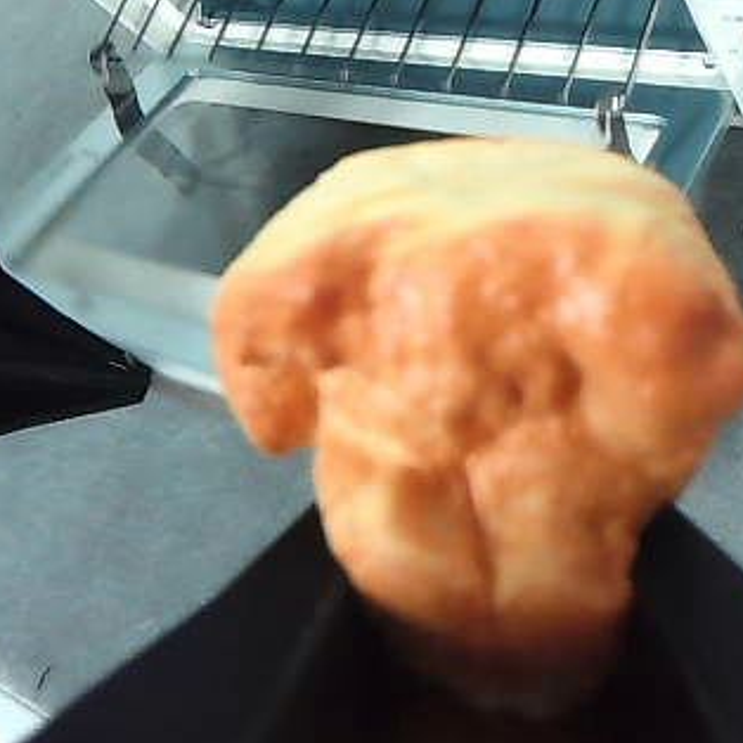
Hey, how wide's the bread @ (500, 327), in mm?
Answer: 38 mm
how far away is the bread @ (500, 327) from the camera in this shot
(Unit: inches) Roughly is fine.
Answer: 3 in
